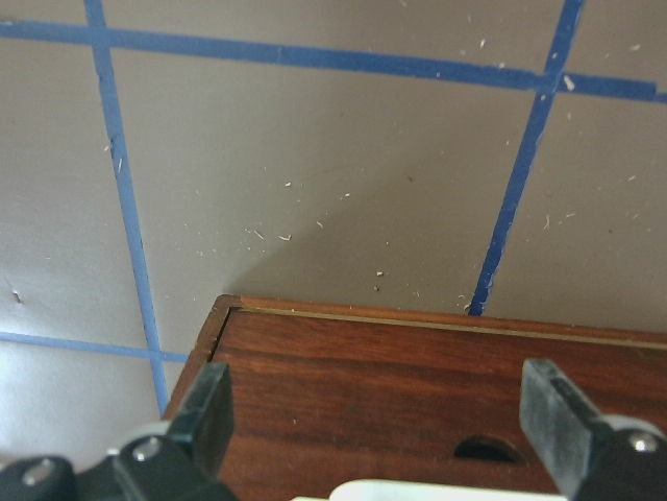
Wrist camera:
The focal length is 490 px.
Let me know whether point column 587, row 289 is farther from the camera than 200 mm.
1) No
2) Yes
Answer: 2)
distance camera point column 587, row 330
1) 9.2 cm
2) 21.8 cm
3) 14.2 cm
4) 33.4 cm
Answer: 4)
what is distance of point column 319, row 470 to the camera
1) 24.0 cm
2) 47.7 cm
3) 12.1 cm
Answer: 1)
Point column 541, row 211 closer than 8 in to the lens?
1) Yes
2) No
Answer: 2)
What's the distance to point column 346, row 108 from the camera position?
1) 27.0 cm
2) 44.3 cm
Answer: 1)
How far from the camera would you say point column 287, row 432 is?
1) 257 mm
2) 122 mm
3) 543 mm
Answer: 1)
